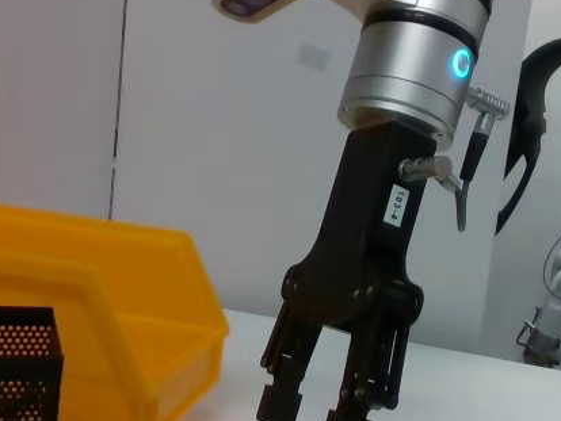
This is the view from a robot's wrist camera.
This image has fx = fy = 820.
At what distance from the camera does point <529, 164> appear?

2.01m

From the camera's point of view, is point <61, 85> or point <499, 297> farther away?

point <499, 297>

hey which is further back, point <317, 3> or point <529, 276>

point <529, 276>

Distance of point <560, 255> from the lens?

1.88m

